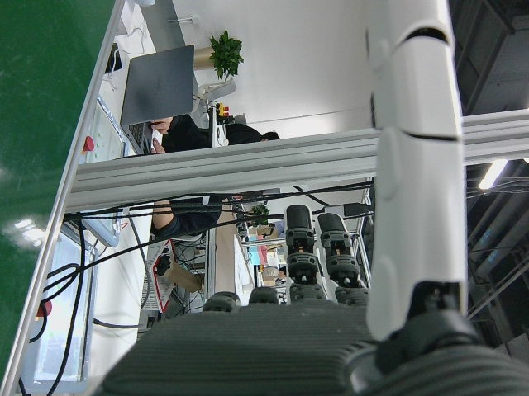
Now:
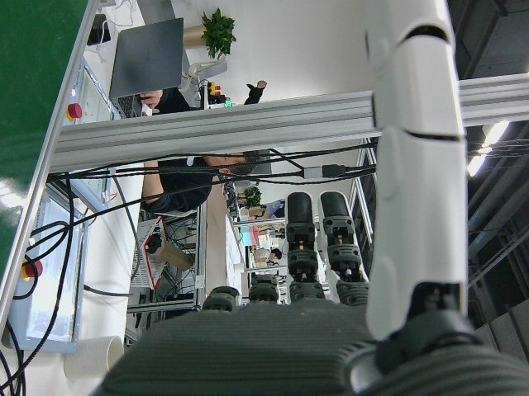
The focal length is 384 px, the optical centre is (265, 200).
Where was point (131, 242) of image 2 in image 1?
[140, 270]
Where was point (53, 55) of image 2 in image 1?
[67, 102]
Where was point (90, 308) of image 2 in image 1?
[99, 342]
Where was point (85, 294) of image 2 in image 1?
[95, 328]
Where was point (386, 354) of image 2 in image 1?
on the gripper
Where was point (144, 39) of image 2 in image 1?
[155, 66]
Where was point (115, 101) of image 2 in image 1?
[126, 128]
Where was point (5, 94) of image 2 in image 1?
[17, 150]
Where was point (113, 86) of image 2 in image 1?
[124, 113]
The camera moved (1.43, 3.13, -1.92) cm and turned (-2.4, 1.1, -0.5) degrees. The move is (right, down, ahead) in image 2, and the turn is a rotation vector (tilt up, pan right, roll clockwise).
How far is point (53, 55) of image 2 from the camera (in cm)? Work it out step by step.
Match in image 1: (67, 102)
Lens distortion: small
With the camera's turn undone = (67, 102) rotated by (2.4, -1.1, 0.5) degrees = (56, 82)
Parallax in y = 82 - 55 = 27 px
Pixels from centre = 82 - 200 = -118 px
Depth = (focal length × move down - pixels from centre × move ahead) / parallax = (384 × 3.13 - (-118) × (-1.92)) / 27 = (1201.92 - 226.56) / 27 = 975.36 / 27 = 36.1 cm
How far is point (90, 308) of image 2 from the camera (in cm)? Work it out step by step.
Match in image 1: (99, 342)
Lens distortion: small
With the camera's turn undone = (99, 342) rotated by (2.4, -1.1, 0.5) degrees = (91, 324)
Parallax in y = 324 - 308 = 16 px
Pixels from centre = 324 - 200 = 124 px
Depth = (focal length × move down - pixels from centre × move ahead) / parallax = (384 × 3.13 - 124 × (-1.92)) / 16 = (1201.92 - (-238.08)) / 16 = 1440 / 16 = 90.0 cm
